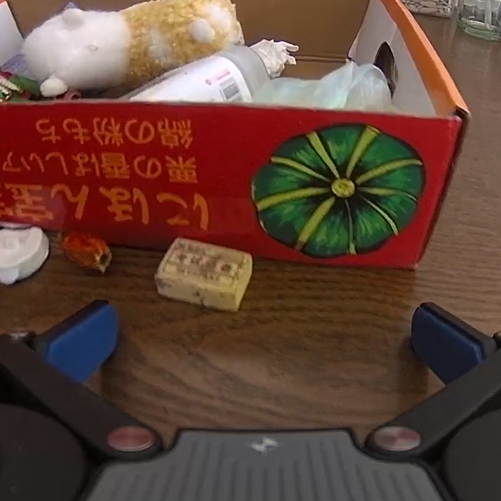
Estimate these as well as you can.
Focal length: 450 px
Q1. Suppose the orange-wrapped candy at column 89, row 252 gets flicked horizontally so it leaves the picture as soon as possible. Does it go right or left?
A1. left

Q2. If the orange-wrapped candy at column 89, row 252 were moved halfway toward the tan wrapped block at column 205, row 273, would it then be right of the tan wrapped block at column 205, row 273 in the camera's view?
A2. no

